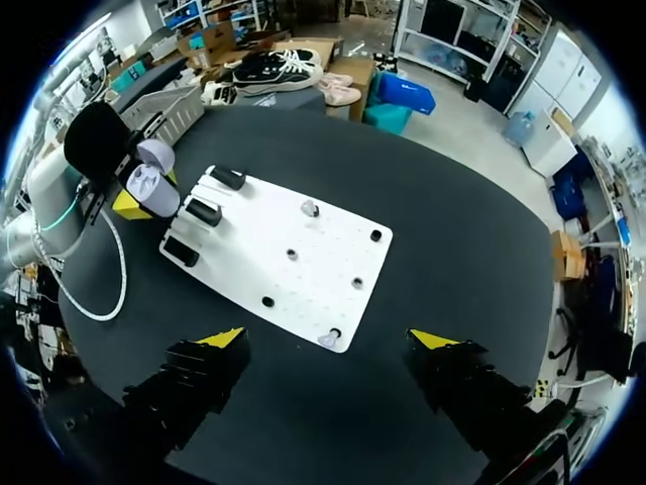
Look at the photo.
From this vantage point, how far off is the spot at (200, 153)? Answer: 312 mm
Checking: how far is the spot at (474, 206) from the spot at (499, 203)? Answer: 73 mm
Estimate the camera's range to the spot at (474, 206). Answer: 281 mm
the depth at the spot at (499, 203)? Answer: 286 mm
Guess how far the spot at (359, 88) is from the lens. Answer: 768 mm
